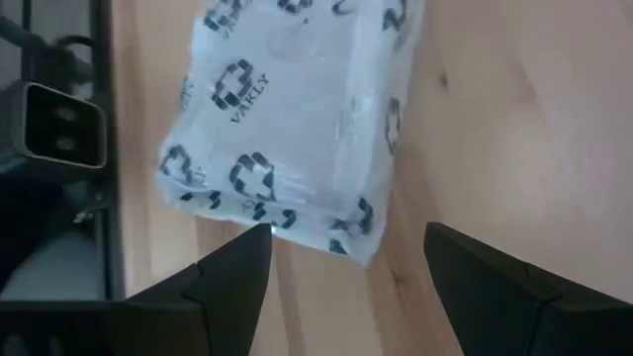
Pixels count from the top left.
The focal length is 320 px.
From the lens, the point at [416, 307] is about 0.15 m away.
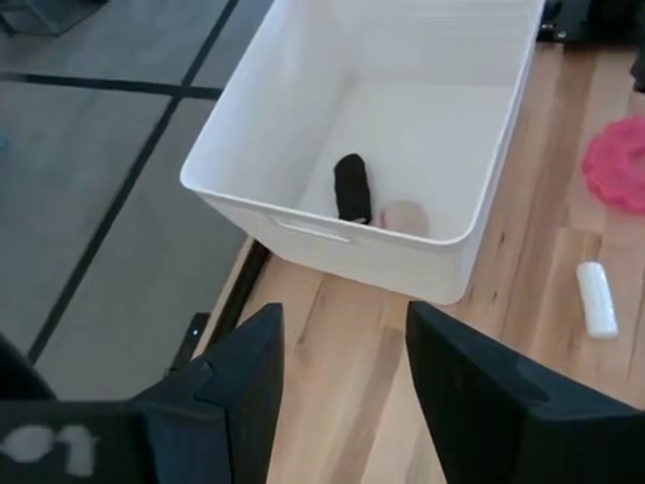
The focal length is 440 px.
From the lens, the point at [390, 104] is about 0.68 m away.
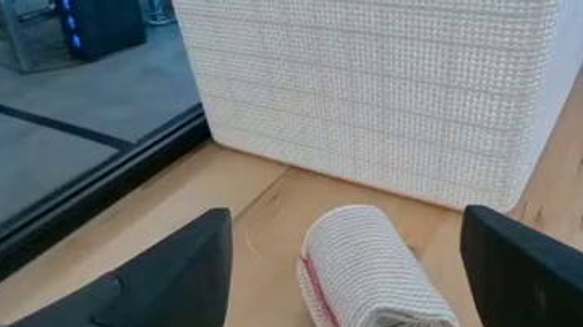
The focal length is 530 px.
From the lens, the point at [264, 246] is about 0.34 m away.
